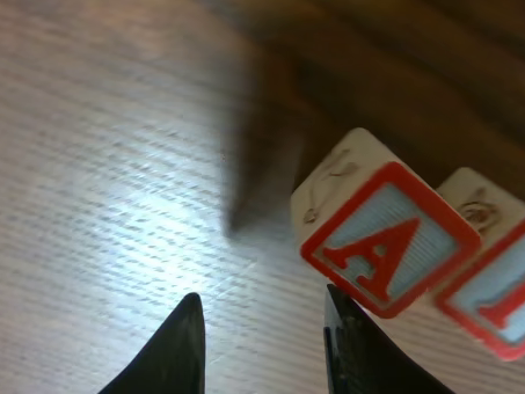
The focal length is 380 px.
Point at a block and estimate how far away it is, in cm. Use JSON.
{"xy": [385, 238], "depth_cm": 8.0}
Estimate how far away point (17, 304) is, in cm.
12.7
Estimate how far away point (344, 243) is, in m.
0.08
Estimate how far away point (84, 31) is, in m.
0.10
